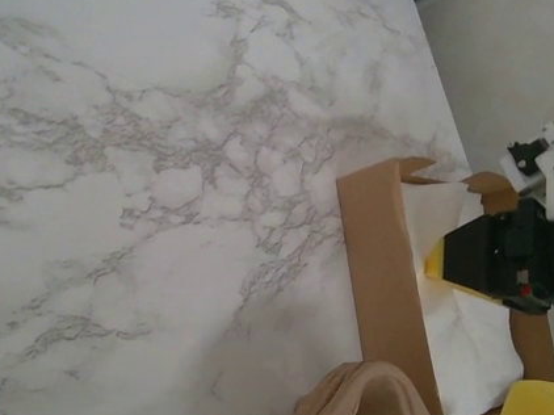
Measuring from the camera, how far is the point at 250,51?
15.07 inches

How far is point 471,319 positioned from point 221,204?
263 millimetres

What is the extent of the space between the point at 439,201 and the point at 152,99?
272 mm

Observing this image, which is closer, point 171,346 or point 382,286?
point 171,346

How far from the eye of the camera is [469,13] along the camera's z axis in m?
0.641

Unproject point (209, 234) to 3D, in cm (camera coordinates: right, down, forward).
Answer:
(-4.1, 1.7, 31.1)

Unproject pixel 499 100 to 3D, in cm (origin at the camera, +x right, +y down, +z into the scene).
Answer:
(26.1, -12.5, 63.4)

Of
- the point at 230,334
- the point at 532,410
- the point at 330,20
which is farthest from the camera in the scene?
the point at 330,20

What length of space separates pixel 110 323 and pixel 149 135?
0.112 meters

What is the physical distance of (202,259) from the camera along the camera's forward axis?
0.302 meters

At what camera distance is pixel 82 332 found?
24.0cm

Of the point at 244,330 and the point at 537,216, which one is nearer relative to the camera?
the point at 244,330

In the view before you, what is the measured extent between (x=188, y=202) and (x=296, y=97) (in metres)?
0.145

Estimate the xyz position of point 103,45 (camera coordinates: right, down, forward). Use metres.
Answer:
(-0.100, -0.093, 0.294)

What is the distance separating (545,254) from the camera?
362 mm

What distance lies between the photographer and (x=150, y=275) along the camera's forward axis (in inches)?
10.82

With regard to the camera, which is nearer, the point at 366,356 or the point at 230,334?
the point at 230,334

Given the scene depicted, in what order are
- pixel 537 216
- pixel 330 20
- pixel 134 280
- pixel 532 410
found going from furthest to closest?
pixel 330 20 > pixel 537 216 > pixel 134 280 > pixel 532 410

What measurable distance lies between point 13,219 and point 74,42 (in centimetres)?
10.9

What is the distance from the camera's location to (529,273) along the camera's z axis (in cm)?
35.4

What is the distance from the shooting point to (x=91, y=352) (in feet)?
0.788

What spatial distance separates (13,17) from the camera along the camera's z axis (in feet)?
0.855

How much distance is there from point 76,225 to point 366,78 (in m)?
0.323
